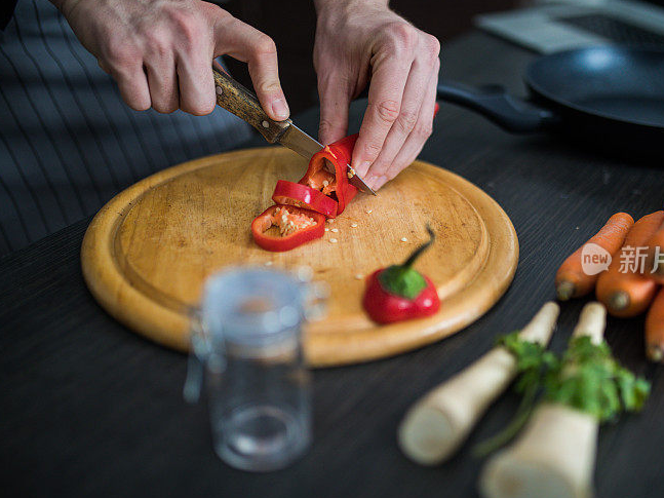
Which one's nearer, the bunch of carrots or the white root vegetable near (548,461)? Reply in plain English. The white root vegetable, I think.
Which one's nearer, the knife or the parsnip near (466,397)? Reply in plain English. The parsnip, I think.
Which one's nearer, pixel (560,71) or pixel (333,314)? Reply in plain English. Pixel (333,314), I think.
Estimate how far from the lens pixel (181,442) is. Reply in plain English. Roughly 50.1 centimeters from the viewpoint.
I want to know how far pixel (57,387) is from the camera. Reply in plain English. It's about 53.3 centimeters away.
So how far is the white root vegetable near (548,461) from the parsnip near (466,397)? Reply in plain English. Best guess: 7.7 centimeters.
